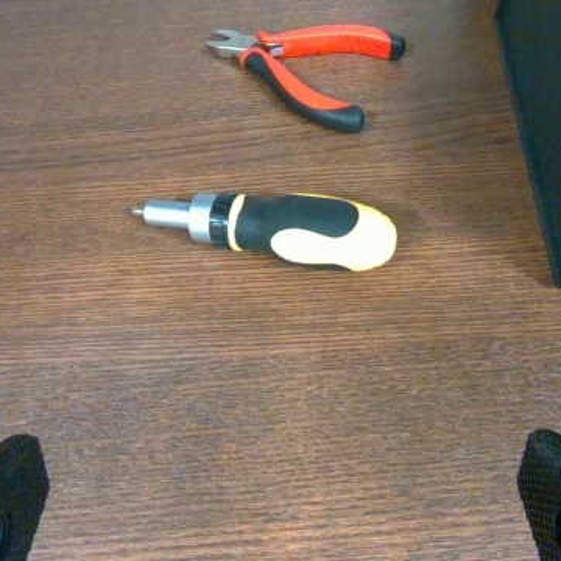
Along the approach axis only, how far from the fingertips to the pliers? A rough figure will do.
Answer: around 240 mm
To center the gripper on the screwdriver, go left or right?
Answer: right
Does pointing the jaws straight at the pliers require an upward or a downward shift in the gripper camera image?
Answer: up
How far forward of the tool tip is the screwdriver, along the tool axis? A rough figure will do.
Answer: around 114 mm
What is the lateral distance, with direction, from the gripper tips to the pliers? A rough figure will do.
Answer: right 19 mm
